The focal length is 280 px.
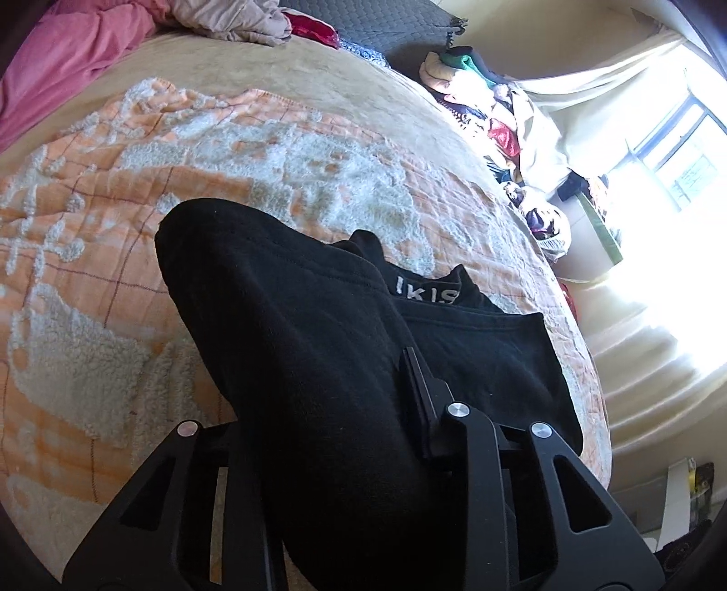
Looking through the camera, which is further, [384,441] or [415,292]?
[415,292]

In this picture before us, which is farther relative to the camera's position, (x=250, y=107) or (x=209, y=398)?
(x=250, y=107)

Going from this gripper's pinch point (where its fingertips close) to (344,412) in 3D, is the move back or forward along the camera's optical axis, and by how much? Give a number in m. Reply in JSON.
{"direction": "back", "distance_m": 0.058}

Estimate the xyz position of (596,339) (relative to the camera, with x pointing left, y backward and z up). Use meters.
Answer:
(-1.359, -1.187, -0.288)

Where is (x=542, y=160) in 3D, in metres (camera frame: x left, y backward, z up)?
(-1.169, -1.405, 0.843)

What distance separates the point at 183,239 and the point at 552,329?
0.526 m

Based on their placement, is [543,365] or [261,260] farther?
[543,365]

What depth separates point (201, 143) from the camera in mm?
221

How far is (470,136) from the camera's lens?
1.315 meters

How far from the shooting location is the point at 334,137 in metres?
0.363

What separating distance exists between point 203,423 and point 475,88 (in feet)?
5.831

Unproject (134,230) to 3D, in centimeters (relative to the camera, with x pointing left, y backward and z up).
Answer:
(16.2, -14.7, 4.2)

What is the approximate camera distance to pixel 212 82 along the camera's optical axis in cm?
32.5

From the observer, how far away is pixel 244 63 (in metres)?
0.429

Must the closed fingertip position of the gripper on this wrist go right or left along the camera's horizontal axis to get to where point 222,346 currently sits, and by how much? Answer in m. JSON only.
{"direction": "left", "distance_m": 0.046}

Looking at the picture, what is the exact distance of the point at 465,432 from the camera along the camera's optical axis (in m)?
0.065

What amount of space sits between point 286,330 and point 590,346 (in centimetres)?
179.6

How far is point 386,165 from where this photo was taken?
39.7 cm

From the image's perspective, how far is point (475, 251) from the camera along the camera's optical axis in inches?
15.52

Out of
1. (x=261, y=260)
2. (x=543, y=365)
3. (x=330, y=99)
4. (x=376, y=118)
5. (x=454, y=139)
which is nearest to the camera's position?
(x=261, y=260)

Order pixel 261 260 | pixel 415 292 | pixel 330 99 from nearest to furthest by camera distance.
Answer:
pixel 261 260 → pixel 415 292 → pixel 330 99

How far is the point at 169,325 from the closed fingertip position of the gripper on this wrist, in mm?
116

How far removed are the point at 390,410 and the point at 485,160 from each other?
5.769 ft

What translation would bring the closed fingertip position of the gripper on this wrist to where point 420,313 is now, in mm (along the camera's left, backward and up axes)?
(-48, -99, 15)

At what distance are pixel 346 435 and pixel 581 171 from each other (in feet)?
7.145

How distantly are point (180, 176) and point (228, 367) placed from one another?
0.179 meters

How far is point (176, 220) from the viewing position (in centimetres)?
9.3
